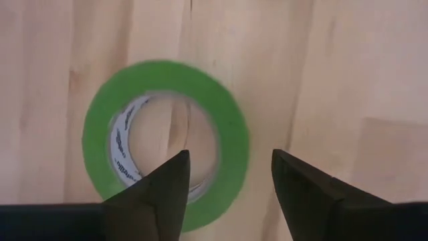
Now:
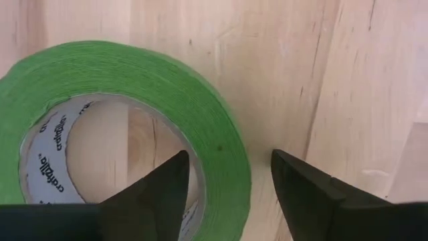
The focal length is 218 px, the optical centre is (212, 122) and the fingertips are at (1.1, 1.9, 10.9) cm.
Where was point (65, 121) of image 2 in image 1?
[133, 110]
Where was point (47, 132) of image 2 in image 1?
[123, 115]
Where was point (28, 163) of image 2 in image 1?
[112, 131]
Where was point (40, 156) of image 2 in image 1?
[117, 130]
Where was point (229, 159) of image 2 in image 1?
[236, 130]
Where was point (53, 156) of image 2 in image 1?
[122, 133]
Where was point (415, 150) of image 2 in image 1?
[368, 137]
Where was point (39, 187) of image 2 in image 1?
[115, 149]
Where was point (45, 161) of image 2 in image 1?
[119, 134]
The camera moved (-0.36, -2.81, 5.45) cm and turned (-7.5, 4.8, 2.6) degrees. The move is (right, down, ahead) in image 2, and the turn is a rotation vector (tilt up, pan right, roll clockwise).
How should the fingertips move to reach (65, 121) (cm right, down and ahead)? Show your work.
Same point in image 1: (133, 110)
Lens distortion: small
Without the rotation = (133, 110) rotated by (7.5, -4.8, -2.6) degrees = (109, 84)
Disparity in x = 109 - 65 = 44 px
Pixels from centre = 109 - 212 = -103 px
Depth = (focal length * move right - pixels from centre * move ahead) / disparity = (218 * (-0.36) - (-103) * 5.45) / 44 = (-78.48 - (-561.35)) / 44 = 482.87 / 44 = 11.0 cm
Right of the camera = (x - centre x) * depth / focal length = (65 - 212) * 11.0 / 218 = -7.4 cm
Down from the camera = (y - centre y) * depth / focal length = (121 - 122) * 11.0 / 218 = -0.1 cm
Offset = (right, down, depth) - fingertips = (-7.4, -0.1, 11.0) - (1.1, 1.9, 10.9) = (-8.5, -2.0, 0.1) cm
Would the fingertips close on that exact spot? no
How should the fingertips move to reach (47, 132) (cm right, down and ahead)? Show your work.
Same point in image 1: (123, 115)
Lens distortion: small
Without the rotation = (123, 115) rotated by (7.5, -4.8, -2.6) degrees = (99, 90)
Disparity in x = 99 - 47 = 52 px
Pixels from centre = 99 - 212 = -113 px
Depth = (focal length * move right - pixels from centre * move ahead) / disparity = (218 * (-0.36) - (-113) * 5.45) / 52 = (-78.48 - (-615.85)) / 52 = 537.37 / 52 = 10.3 cm
Right of the camera = (x - centre x) * depth / focal length = (47 - 212) * 10.3 / 218 = -7.8 cm
Down from the camera = (y - centre y) * depth / focal length = (132 - 122) * 10.3 / 218 = 0.5 cm
Offset = (right, down, depth) - fingertips = (-7.8, 0.5, 10.3) - (1.1, 1.9, 10.9) = (-8.9, -1.4, -0.6) cm
Would the fingertips close on that exact spot? no
